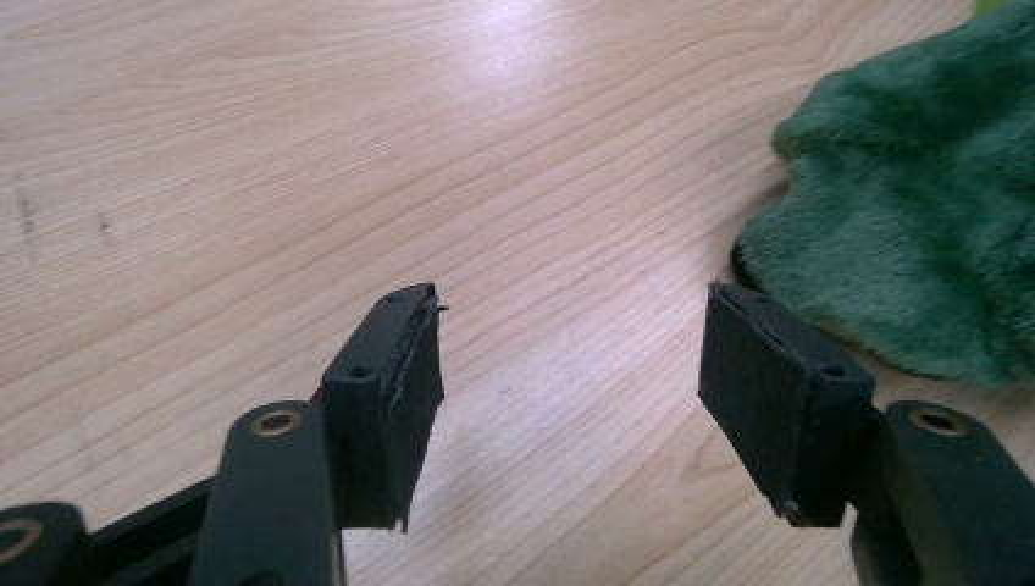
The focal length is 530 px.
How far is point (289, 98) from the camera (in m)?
0.209
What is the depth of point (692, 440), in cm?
15.2
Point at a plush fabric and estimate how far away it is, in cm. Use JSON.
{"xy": [889, 250], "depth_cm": 14.6}
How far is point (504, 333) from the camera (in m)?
0.165
